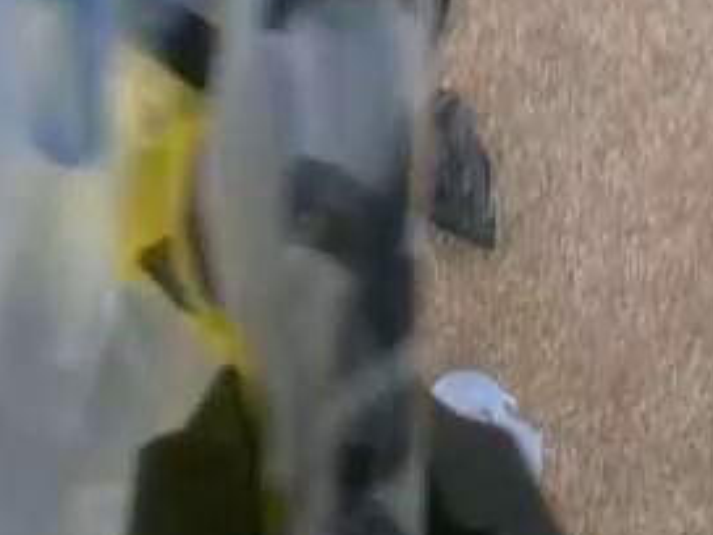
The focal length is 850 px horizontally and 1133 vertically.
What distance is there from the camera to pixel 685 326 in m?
0.313

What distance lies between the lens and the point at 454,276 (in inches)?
13.13

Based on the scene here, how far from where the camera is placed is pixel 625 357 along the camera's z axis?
31.3 centimetres

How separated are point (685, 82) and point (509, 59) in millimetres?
63

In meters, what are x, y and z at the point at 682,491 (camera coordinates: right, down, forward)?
(0.107, 0.057, 0.297)

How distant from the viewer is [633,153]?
33.6 centimetres

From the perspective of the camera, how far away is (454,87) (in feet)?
1.170

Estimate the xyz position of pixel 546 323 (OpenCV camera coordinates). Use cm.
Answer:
(6.7, 1.6, 32.2)

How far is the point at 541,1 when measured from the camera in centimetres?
36.1

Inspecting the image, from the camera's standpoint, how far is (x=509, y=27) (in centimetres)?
36.0

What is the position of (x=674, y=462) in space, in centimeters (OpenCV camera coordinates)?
(10.5, 5.0, 30.0)

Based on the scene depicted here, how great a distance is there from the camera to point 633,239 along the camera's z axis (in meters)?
0.325

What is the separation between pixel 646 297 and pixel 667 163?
39 mm

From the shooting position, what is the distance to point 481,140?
0.349 metres
